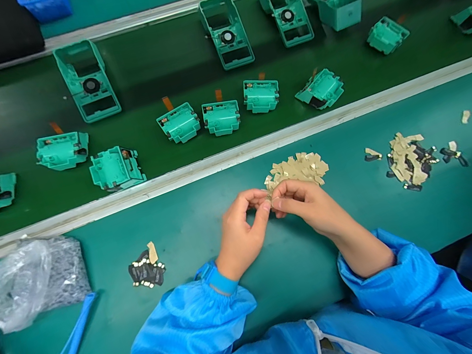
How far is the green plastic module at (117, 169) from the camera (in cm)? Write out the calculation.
Endpoints: (90, 173), (137, 155)
True size ≈ 9.9 cm
Size in pixels = sqrt((137 - 90)^2 + (173 - 155)^2) = 50 px
Focal length ≈ 220 px
Depth = focal length * true size / size in pixels = 220 * 9.9 / 50 = 43.6 cm
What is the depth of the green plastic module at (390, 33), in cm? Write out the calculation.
Endpoints: (372, 26), (401, 45)
True size ≈ 8.3 cm
Size in pixels = sqrt((401 - 372)^2 + (45 - 26)^2) = 35 px
Depth = focal length * true size / size in pixels = 220 * 8.3 / 35 = 52.2 cm
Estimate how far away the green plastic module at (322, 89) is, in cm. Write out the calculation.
Endpoints: (338, 76), (310, 105)
True size ≈ 9.0 cm
Size in pixels = sqrt((338 - 310)^2 + (105 - 76)^2) = 40 px
Depth = focal length * true size / size in pixels = 220 * 9.0 / 40 = 49.5 cm
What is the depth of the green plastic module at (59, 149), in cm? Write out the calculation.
Endpoints: (36, 155), (88, 146)
True size ≈ 10.8 cm
Size in pixels = sqrt((88 - 36)^2 + (155 - 146)^2) = 53 px
Depth = focal length * true size / size in pixels = 220 * 10.8 / 53 = 44.8 cm
